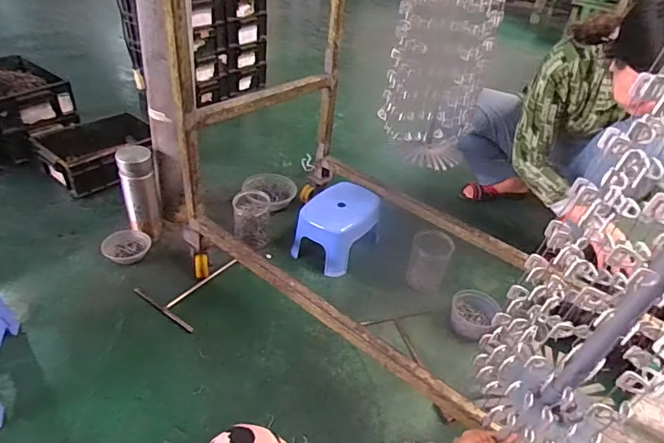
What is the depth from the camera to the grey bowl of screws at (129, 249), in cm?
117.6
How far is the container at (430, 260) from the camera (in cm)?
114.1
